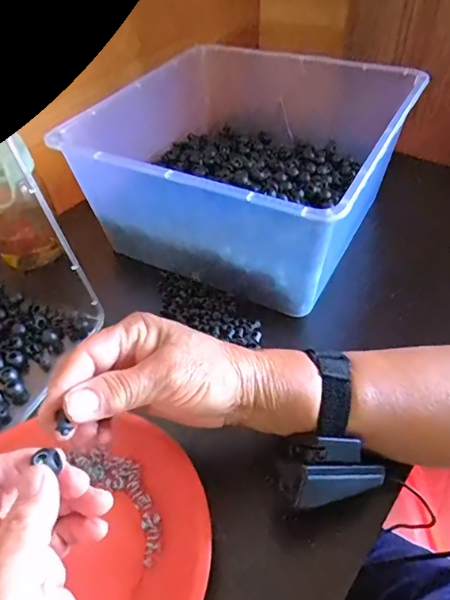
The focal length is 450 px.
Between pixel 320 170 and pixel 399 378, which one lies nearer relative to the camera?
pixel 399 378

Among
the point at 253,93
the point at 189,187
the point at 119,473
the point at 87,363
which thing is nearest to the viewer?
the point at 87,363

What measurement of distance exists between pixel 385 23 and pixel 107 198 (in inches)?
19.02

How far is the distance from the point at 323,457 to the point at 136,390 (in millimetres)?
125

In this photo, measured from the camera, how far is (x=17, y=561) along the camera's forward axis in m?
0.181

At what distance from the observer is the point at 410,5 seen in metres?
0.589

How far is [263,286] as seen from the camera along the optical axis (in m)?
0.433

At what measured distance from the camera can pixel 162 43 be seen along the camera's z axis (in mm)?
1033

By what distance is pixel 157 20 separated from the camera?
99.8 cm

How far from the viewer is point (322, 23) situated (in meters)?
0.817

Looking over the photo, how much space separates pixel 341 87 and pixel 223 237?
0.286 metres

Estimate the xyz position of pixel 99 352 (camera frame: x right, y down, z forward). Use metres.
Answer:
(-0.072, 0.030, 0.258)

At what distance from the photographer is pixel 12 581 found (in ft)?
0.577

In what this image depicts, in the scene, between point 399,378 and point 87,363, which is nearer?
point 87,363

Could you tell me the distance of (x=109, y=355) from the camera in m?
0.261

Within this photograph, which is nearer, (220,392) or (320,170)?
(220,392)

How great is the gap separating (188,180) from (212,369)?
17.5cm

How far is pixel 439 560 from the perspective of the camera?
1.474 ft

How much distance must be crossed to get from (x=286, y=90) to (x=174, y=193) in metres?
0.281

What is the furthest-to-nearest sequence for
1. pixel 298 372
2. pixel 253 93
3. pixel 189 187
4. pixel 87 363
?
1. pixel 253 93
2. pixel 189 187
3. pixel 298 372
4. pixel 87 363

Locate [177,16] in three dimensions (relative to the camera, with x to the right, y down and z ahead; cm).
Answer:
(-10.5, -62.1, 98.3)

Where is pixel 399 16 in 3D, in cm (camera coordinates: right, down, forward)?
(23.6, -38.3, 60.7)

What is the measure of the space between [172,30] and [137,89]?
62.2 cm
